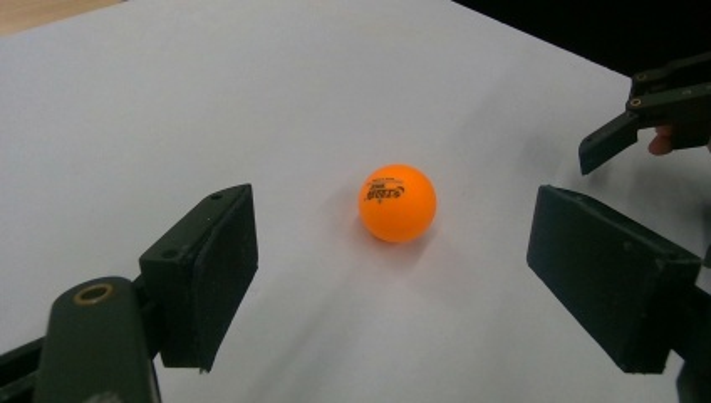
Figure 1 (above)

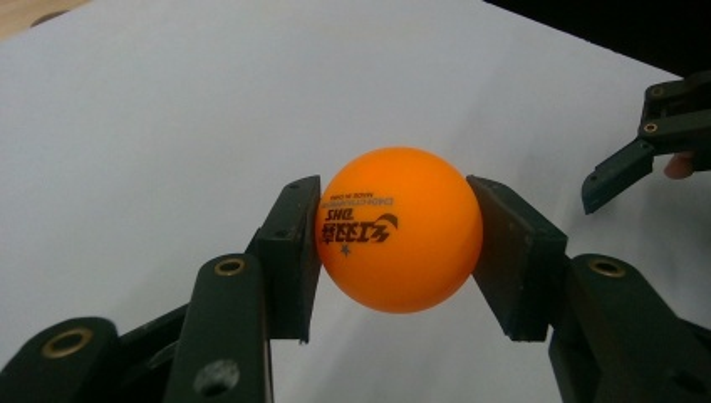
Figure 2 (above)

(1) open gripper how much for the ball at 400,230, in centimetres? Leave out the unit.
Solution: 4.1
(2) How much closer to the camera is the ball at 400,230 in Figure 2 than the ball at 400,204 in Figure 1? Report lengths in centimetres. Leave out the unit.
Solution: 9.0
